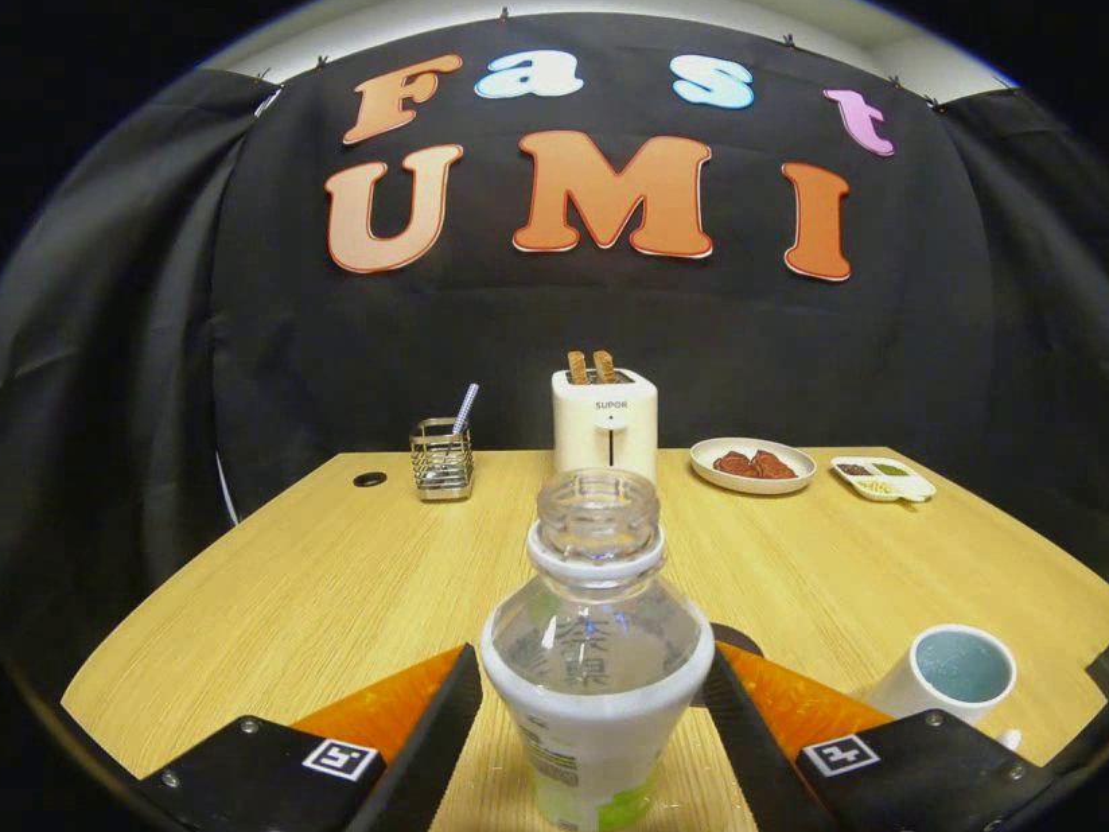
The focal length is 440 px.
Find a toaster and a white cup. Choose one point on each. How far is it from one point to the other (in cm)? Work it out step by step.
Toaster: at (602, 412), depth ≈ 46.7 cm
White cup: at (925, 685), depth ≈ 14.8 cm
Gap across the image ≈ 25.3 cm
Depth gap = 46.7 − 14.8 = 31.9 cm
Straight-line distance = √(gap across the image² + depth gap²) = √(25.3² + 31.9²) = 40.7 cm
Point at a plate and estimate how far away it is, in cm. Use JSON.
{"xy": [895, 477], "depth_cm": 57.3}
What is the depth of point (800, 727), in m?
0.086
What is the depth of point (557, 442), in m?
0.508
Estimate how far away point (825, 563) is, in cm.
40.2
